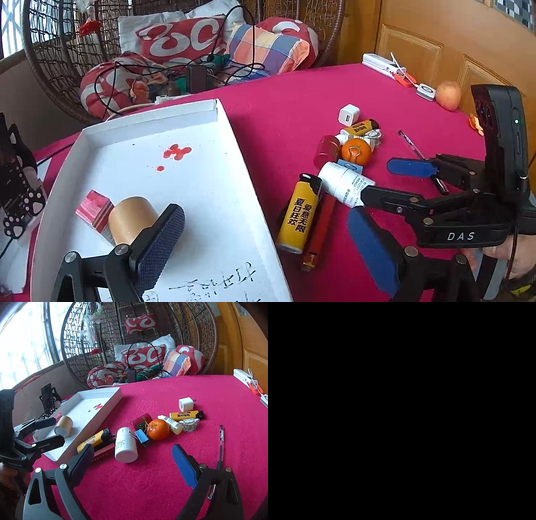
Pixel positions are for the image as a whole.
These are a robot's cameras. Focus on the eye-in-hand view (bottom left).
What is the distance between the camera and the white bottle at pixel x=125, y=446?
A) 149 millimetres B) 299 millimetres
A
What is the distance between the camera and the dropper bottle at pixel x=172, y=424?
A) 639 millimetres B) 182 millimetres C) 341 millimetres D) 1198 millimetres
B
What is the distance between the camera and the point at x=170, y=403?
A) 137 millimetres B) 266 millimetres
B
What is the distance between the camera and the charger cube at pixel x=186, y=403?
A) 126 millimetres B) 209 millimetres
B
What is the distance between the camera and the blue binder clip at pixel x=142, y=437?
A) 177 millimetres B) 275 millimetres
A
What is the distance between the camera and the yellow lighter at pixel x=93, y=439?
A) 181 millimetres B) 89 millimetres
A
